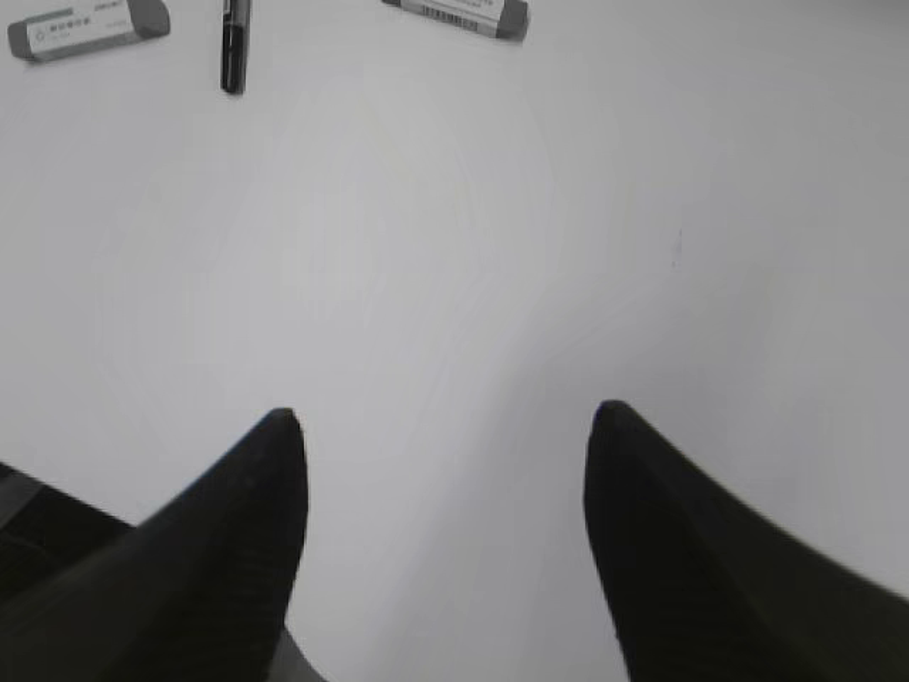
Q: If the box drawn around the pen @ x=229, y=78 is expanded until it covers the grey-and-white eraser @ x=87, y=27 too, which vertical edge of the box stays where it was, the right or left one? Return JSON.
A: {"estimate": "right"}
Q: In this photo, which way should my eyes move to go from the grey-and-white eraser @ x=87, y=27 to the pen @ x=229, y=78, left or right? Return JSON.
A: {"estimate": "right"}
